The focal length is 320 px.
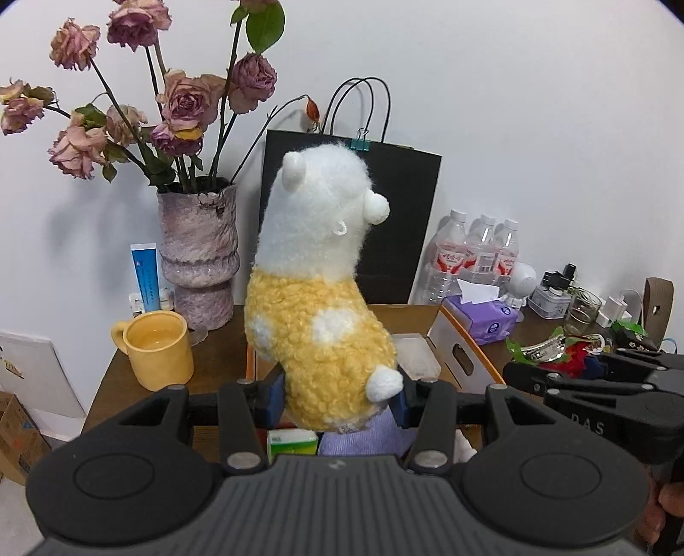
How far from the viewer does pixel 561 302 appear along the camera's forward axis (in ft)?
2.298

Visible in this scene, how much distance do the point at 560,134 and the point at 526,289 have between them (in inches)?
15.31

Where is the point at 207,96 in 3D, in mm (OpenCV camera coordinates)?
(-138, -202, 270)

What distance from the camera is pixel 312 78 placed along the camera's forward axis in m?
0.448

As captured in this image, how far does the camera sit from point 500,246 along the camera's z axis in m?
0.625

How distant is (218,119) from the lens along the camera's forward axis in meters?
0.451

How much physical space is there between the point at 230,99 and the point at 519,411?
0.390m

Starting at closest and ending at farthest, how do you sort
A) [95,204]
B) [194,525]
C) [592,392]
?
1. [194,525]
2. [592,392]
3. [95,204]

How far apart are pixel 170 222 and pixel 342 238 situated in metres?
0.375

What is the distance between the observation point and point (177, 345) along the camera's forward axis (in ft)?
1.226

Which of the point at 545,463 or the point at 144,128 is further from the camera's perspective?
the point at 144,128

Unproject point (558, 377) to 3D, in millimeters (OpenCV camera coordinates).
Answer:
(136, 55, 158)

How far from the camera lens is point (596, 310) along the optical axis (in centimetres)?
61.3

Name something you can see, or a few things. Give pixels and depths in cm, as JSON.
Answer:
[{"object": "open cardboard box", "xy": [464, 351], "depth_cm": 48.0}, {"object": "plush alpaca", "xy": [325, 300], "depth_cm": 13.3}]

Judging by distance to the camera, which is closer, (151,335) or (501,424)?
(501,424)

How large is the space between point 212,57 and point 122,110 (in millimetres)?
180

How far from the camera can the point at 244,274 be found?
0.595 meters

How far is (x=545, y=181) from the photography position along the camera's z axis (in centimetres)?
60.9
